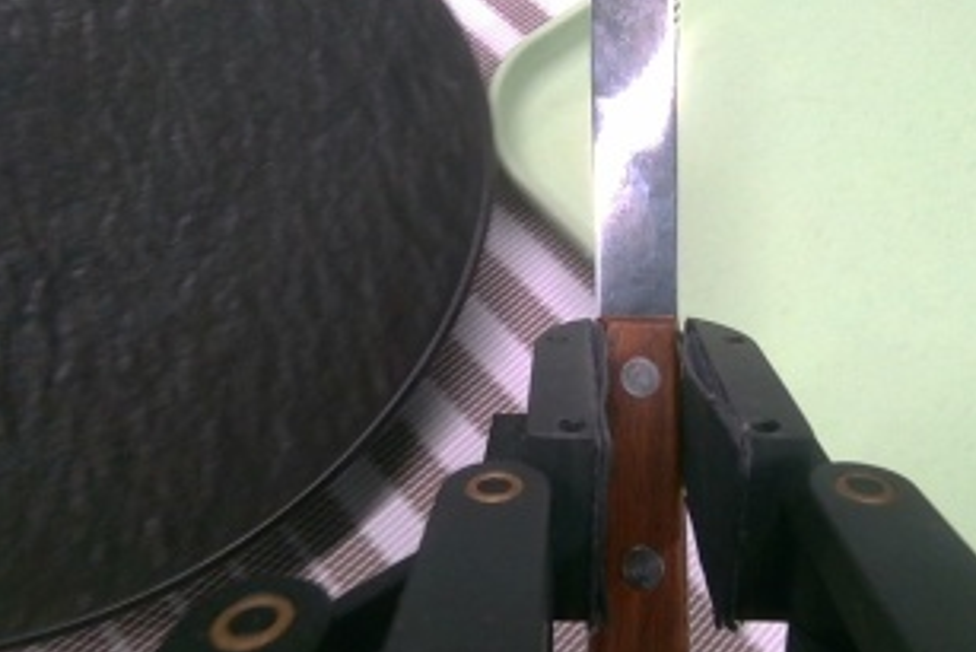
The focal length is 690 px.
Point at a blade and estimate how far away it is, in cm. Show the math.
Location: (637, 138)
Opposite edges: (596, 136), (675, 136)
Size in pixels = 675 − 596 = 79 px
True size ≈ 1.2 cm
Depth = focal length × true size / size in pixels = 690 × 1.2 / 79 = 10.5 cm
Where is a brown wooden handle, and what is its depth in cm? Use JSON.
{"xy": [640, 637], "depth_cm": 8.8}
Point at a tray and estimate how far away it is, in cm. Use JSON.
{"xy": [964, 122], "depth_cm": 20.6}
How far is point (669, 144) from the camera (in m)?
0.10
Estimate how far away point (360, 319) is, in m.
0.16
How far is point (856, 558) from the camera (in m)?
0.06
